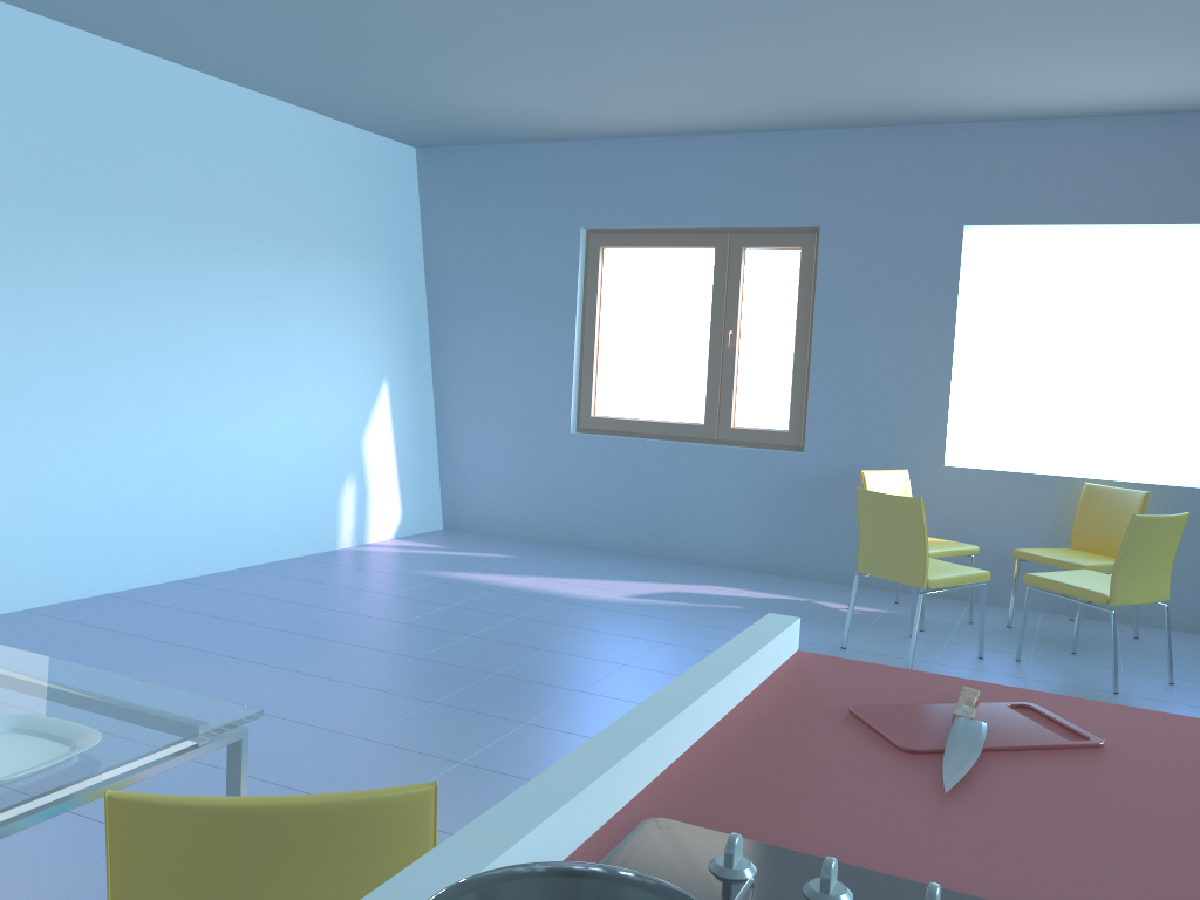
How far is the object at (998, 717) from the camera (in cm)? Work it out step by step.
Endpoints: (850, 709), (1103, 742)
Real size: about 31.2 cm
Size in pixels = sqrt((1103 - 850)^2 + (742 - 709)^2) = 255 px
Focal length: about 1040 px
Depth = focal length * real size / size in pixels = 1040 * 31.2 / 255 = 127.2 cm
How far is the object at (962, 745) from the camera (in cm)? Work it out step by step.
Endpoints: (971, 687), (948, 791)
Real size: about 12.5 cm
Size in pixels = sqrt((971 - 948)^2 + (791 - 687)^2) = 107 px
Depth = focal length * real size / size in pixels = 1040 * 12.5 / 107 = 121.5 cm
